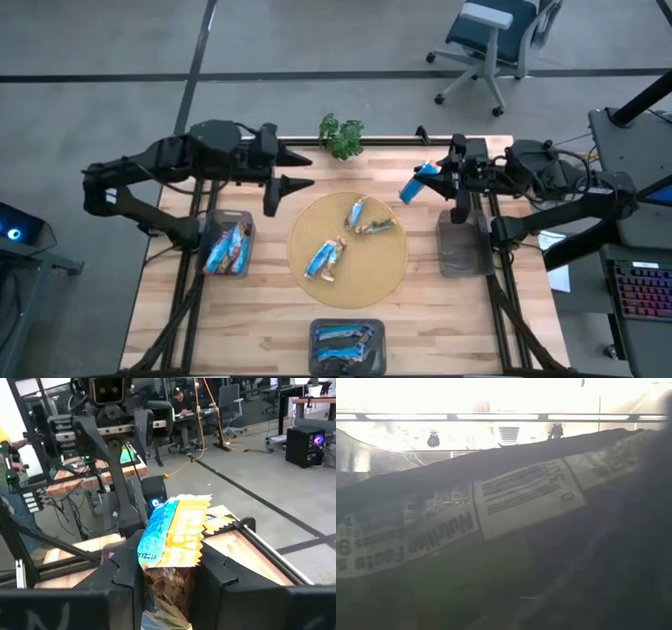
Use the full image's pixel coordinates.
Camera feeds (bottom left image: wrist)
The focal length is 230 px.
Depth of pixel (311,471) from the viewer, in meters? 3.220
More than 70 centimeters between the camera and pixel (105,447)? no
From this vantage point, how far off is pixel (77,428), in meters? 0.299
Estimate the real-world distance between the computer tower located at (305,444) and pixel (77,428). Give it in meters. 3.565
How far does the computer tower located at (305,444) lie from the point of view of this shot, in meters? 3.210
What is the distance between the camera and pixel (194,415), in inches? 171.8
